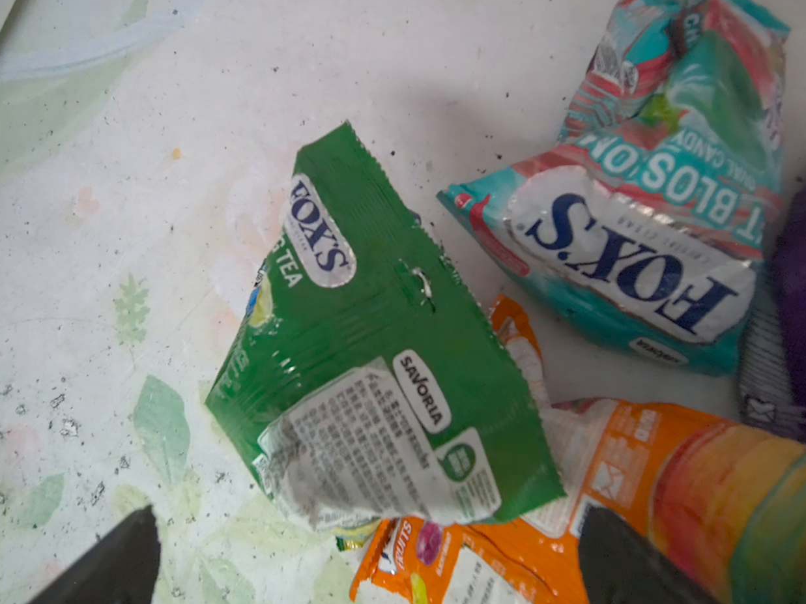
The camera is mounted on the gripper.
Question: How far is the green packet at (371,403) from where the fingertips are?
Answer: 30 mm

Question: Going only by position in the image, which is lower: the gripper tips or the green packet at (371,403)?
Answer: the gripper tips

